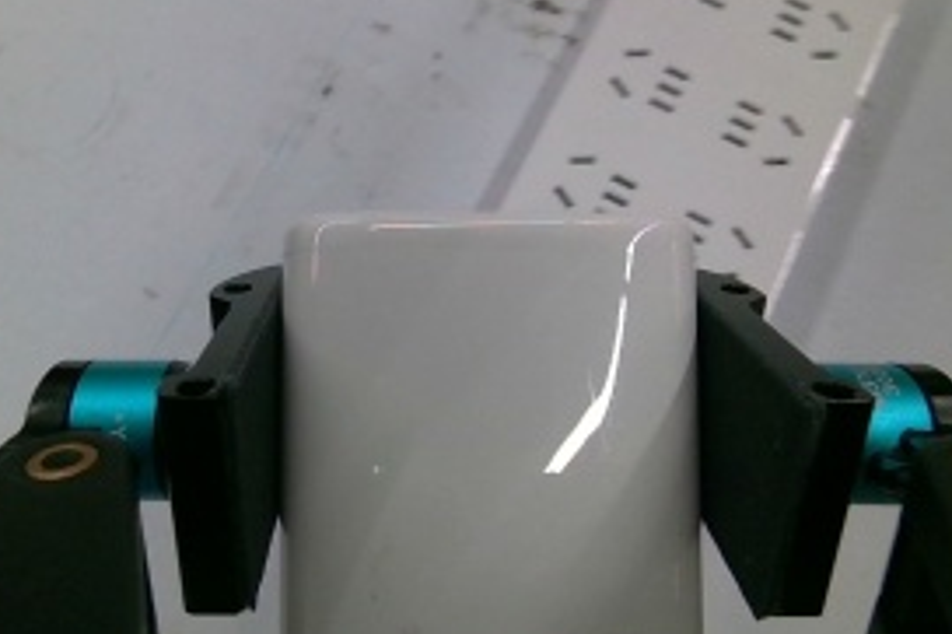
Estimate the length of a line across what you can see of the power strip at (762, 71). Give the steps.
Real size ≈ 8.5 cm
Endpoints: (606, 4), (853, 110)
Apparent size = √((853 − 606)² + (110 − 4)²) = 269 px
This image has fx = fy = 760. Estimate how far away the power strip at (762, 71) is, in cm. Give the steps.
Distance = focal length × real size / apparent size = 760 × 8.5 / 269 = 24.0 cm
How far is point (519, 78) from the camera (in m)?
0.272
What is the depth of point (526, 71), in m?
0.273
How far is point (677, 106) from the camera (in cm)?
23.9
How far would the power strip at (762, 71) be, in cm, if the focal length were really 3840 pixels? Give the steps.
Distance = focal length × real size / apparent size = 3840 × 8.5 / 269 = 121.3 cm
